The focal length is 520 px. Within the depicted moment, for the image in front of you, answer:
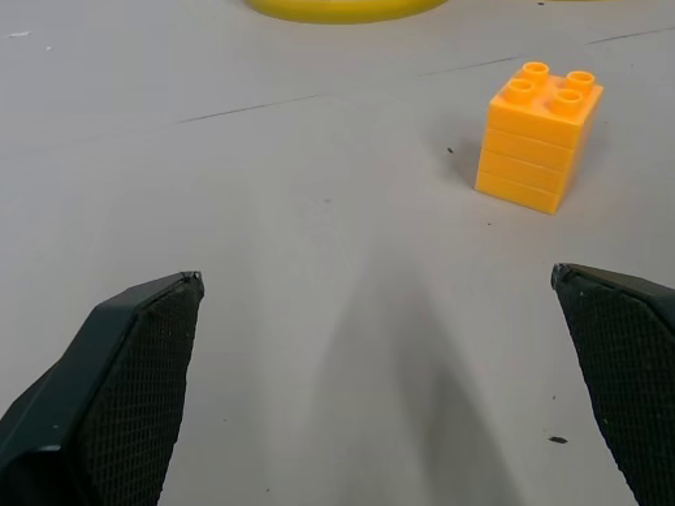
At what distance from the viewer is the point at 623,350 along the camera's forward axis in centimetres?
7.8

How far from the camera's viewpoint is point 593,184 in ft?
0.658

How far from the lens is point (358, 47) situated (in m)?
0.301

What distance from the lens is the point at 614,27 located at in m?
0.308

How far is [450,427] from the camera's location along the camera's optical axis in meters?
0.129

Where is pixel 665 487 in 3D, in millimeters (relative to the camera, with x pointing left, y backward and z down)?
(-44, -68, 32)

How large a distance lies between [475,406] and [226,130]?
0.532ft

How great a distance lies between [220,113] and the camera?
0.242m

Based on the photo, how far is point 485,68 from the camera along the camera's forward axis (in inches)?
10.97

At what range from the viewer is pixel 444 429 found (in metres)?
0.129

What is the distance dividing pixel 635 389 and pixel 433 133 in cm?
16.9

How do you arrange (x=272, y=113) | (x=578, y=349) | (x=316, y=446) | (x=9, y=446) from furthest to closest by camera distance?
(x=272, y=113) > (x=316, y=446) > (x=578, y=349) > (x=9, y=446)

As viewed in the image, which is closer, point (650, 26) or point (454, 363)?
point (454, 363)

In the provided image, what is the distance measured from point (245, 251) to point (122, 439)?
11.6 centimetres

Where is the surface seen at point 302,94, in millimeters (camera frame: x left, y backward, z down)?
(17, -256, -79)

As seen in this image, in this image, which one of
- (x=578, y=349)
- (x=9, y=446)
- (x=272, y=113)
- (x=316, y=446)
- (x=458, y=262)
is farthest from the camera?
(x=272, y=113)

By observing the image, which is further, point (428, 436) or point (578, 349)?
point (428, 436)

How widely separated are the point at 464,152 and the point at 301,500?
0.505ft

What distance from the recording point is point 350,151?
0.219 metres

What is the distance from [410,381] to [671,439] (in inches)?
3.03

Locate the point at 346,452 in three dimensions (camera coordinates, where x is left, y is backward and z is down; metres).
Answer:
(-0.002, -0.126, 0.049)

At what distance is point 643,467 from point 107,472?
0.239 feet

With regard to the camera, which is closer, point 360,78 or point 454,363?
point 454,363
